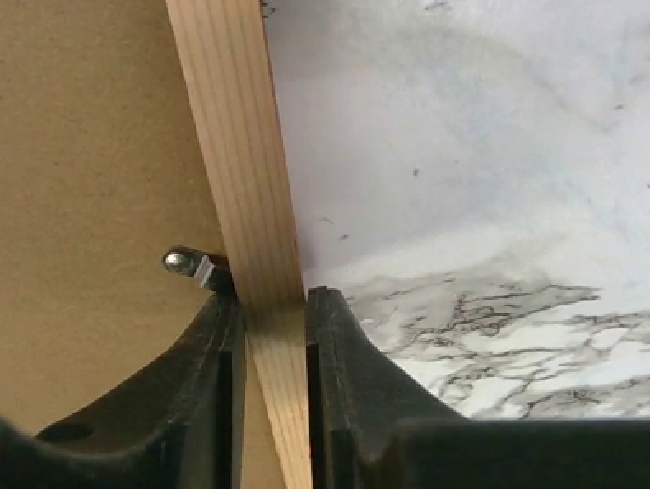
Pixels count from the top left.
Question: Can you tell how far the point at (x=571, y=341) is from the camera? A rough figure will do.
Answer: 19 cm

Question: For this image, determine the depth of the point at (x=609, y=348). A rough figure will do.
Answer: 19 cm

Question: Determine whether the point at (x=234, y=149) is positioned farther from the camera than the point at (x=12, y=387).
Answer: Nope

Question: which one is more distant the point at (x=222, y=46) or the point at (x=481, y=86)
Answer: The point at (x=481, y=86)

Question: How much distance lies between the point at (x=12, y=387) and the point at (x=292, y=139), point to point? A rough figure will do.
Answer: 11 cm

